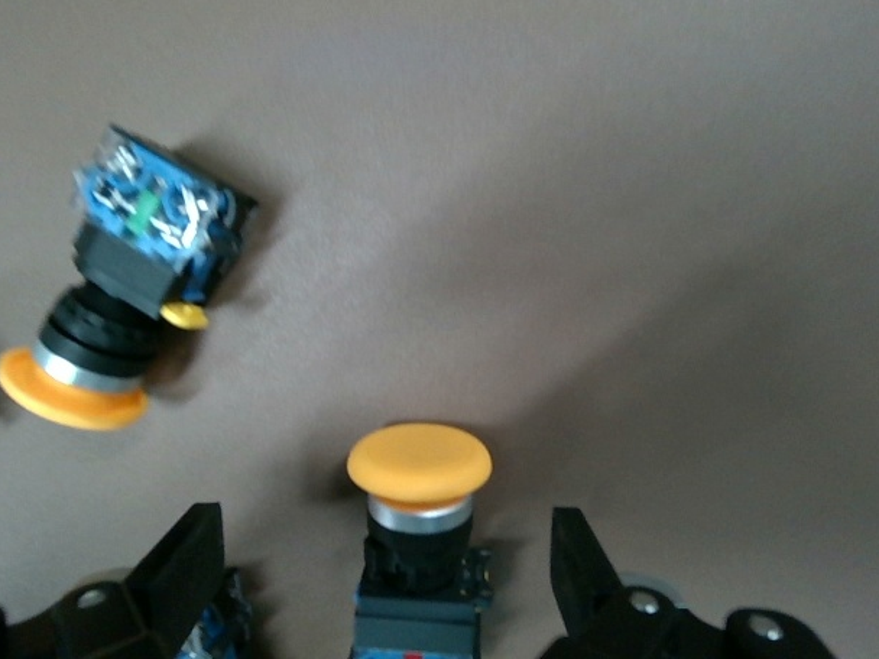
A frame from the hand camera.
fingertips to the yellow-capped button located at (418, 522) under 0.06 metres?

yes

